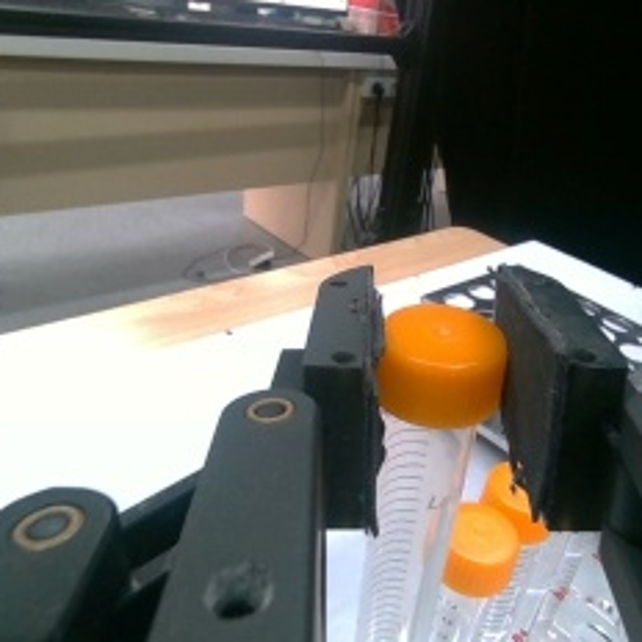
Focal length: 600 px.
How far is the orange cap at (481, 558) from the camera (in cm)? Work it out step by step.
Physical size ≈ 2.2 cm
Opposite edges: (474, 597), (492, 507)
Apparent size = √((492 − 474)² + (597 − 507)²) = 92 px
Distance from the camera = focal length × physical size / apparent size = 600 × 2.2 / 92 = 14.3 cm
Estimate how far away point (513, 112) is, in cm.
140.1
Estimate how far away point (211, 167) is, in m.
1.646
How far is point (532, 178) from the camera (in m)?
1.398
